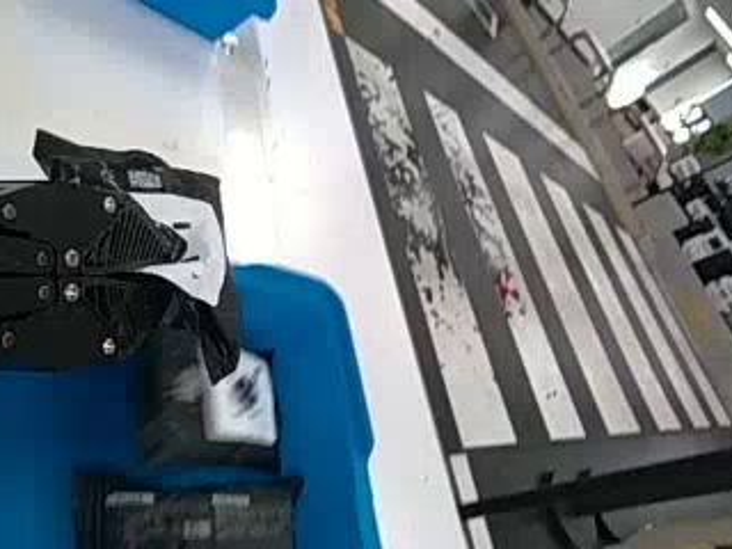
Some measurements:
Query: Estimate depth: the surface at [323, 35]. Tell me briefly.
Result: Estimated at 75cm.
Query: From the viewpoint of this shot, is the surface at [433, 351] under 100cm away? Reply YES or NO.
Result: NO
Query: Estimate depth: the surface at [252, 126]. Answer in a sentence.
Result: I'd say 51cm.
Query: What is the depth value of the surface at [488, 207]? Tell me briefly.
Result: 315cm from the camera.
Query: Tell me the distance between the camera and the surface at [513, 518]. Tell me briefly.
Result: Roughly 187cm from the viewpoint.
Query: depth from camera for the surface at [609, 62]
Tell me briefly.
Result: Looks like 619cm.
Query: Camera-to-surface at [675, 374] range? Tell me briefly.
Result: About 448cm from the camera.
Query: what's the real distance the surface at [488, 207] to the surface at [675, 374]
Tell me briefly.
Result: Roughly 265cm in a straight line.
